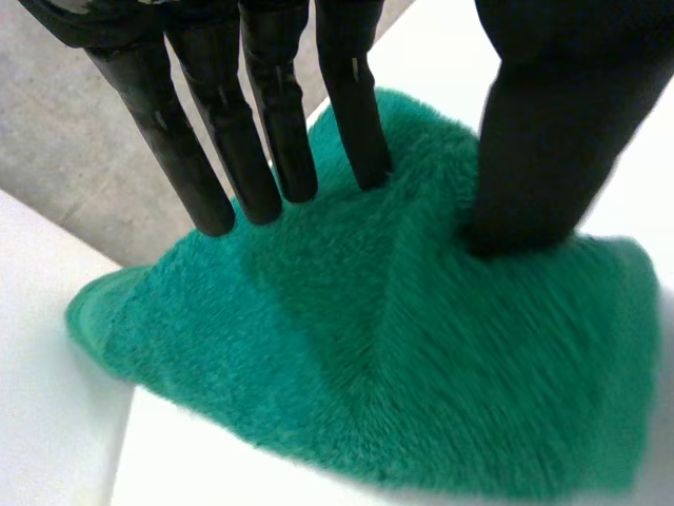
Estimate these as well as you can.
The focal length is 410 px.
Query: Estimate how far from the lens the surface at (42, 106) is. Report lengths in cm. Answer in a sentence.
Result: The surface at (42, 106) has a depth from the camera of 45.6cm.
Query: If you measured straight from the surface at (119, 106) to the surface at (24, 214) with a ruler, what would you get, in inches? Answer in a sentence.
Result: A straight line from the surface at (119, 106) to the surface at (24, 214) would be 6.3in long.
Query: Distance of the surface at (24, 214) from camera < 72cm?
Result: Yes.
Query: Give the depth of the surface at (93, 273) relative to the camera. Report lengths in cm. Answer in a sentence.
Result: Relative to the camera, the surface at (93, 273) sits at a depth of 46.5cm.
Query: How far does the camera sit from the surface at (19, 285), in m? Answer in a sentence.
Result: In this image, the depth of the surface at (19, 285) is roughly 0.368m.
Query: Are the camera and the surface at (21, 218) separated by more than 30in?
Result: No.
